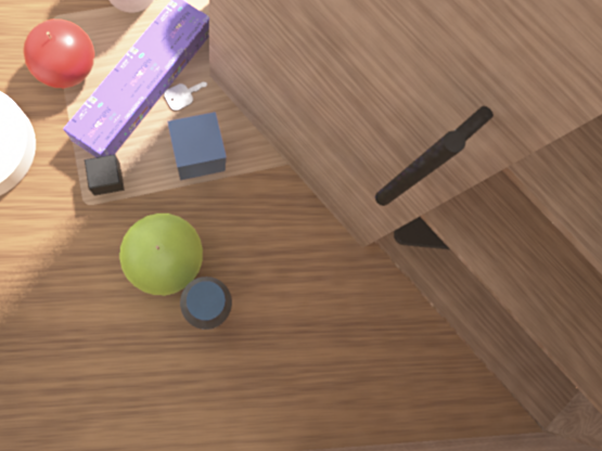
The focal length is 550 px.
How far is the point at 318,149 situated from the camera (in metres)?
0.48

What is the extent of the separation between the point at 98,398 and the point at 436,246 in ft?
1.19

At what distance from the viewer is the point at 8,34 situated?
0.56 metres

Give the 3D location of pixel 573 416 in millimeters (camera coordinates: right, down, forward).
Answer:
(257, 180, 551)

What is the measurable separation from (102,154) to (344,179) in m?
0.24

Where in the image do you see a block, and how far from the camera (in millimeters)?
(104,175), 521 millimeters

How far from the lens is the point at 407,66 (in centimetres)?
30.1

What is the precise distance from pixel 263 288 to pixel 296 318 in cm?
4.4

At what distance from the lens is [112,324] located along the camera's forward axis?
20.74 inches

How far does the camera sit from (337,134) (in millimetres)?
433

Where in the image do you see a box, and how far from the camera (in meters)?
(139, 79), 0.539 meters

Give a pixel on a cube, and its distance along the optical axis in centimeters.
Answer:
(197, 145), 52.3 centimeters

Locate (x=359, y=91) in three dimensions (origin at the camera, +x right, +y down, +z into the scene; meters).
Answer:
(0.038, -0.088, 0.360)

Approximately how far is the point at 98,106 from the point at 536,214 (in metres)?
0.41

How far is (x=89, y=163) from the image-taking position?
0.52 metres

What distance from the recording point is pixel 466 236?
451 millimetres

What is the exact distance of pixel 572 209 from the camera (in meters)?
0.32
